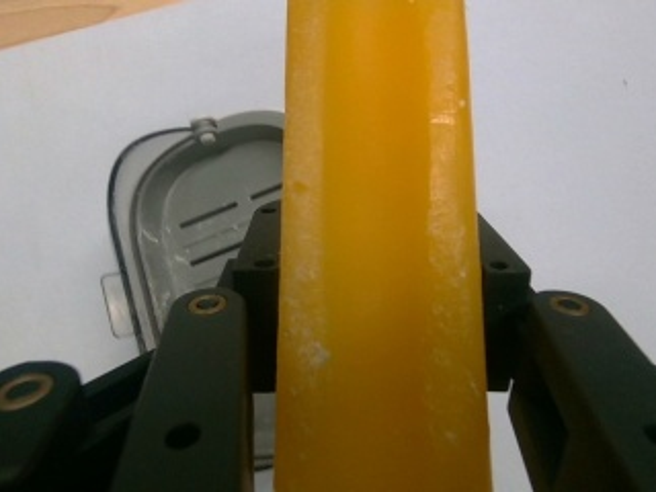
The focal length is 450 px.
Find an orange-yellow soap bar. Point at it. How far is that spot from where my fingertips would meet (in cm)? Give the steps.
Where the fingertips would meet: at (354, 226), depth ≈ 10.8 cm
Orange-yellow soap bar: at (380, 357), depth ≈ 7.1 cm
Forward = object depth - fingertip depth = 7.1 - 10.8 = -3.7 cm
Right of the fingertips ≈ 0.3 cm
Down from the fingertips ≈ 2.2 cm
Distance = √(forward² + right² + down²) = √((-3.7)² + 0.3² + 2.2²) = 4.3 cm
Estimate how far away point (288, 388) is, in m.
0.071
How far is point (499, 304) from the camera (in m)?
0.082
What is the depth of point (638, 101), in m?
0.248
